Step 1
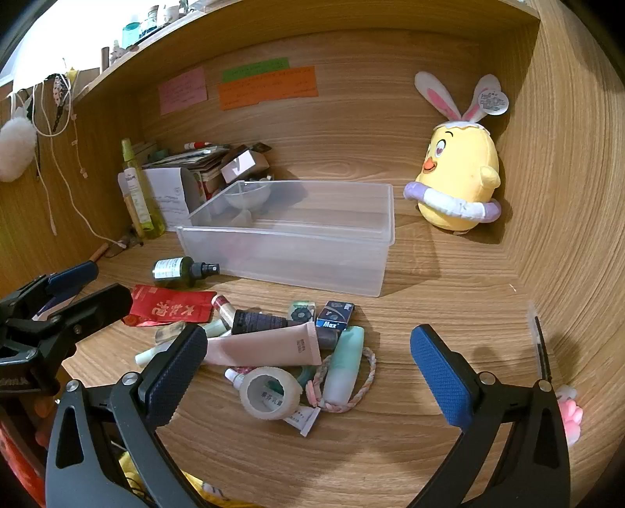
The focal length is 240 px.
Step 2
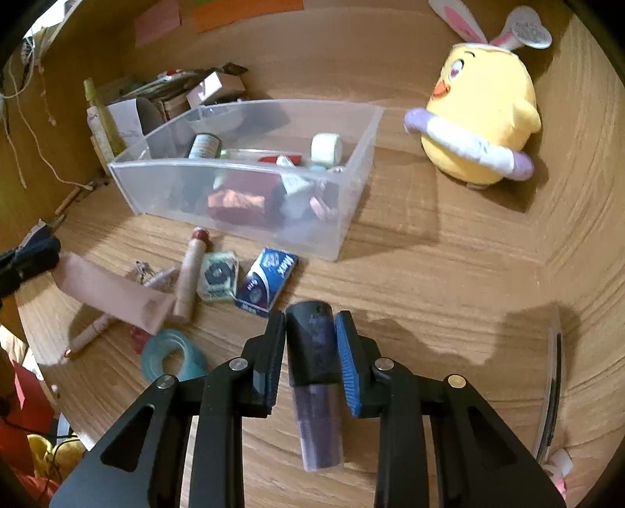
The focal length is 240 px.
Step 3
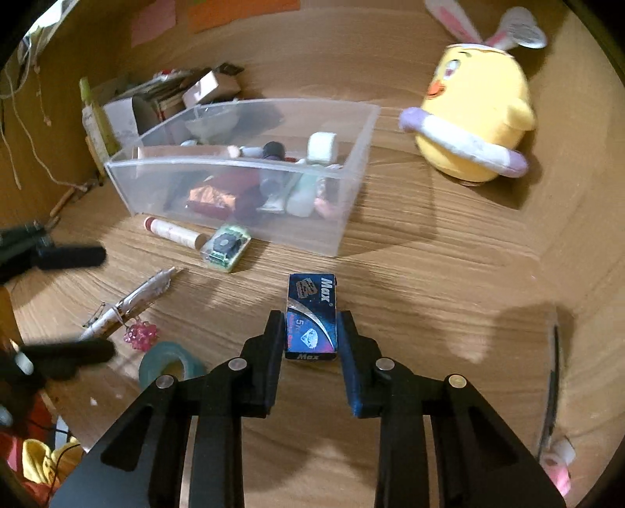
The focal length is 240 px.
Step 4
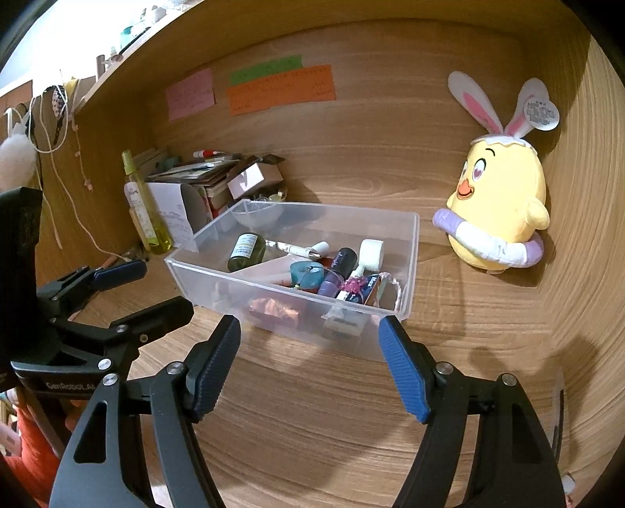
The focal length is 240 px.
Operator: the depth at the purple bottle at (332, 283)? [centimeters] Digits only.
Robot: 25.2
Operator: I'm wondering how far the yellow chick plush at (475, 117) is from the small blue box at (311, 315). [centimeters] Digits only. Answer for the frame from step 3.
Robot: 22.6
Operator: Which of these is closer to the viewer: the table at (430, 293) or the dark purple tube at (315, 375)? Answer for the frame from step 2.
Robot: dark purple tube
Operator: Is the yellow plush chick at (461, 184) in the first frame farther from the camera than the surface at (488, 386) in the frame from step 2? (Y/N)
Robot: Y
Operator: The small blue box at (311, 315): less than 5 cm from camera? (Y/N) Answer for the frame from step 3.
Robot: N
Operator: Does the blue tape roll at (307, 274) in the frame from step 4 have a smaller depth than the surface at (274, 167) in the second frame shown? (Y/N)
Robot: N
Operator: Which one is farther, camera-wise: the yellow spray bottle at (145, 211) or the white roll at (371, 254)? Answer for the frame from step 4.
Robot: yellow spray bottle
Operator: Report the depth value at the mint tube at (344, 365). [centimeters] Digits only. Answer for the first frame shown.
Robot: 17.3
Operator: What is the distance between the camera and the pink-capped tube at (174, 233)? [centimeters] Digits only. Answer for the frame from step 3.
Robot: 18.8
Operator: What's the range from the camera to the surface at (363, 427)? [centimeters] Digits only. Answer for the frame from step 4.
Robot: 15.3
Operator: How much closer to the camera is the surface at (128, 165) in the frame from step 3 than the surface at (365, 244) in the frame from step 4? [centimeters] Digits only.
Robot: 11.9
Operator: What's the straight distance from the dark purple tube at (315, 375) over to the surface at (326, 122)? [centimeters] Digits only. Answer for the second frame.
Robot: 25.0
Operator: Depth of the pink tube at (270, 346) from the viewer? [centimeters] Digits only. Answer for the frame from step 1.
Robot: 17.1
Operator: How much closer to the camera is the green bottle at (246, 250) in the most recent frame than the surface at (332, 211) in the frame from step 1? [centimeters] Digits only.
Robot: 8.1
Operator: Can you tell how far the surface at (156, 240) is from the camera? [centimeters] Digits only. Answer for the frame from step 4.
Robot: 40.8
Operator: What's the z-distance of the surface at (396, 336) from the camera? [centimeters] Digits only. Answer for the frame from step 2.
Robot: 13.5
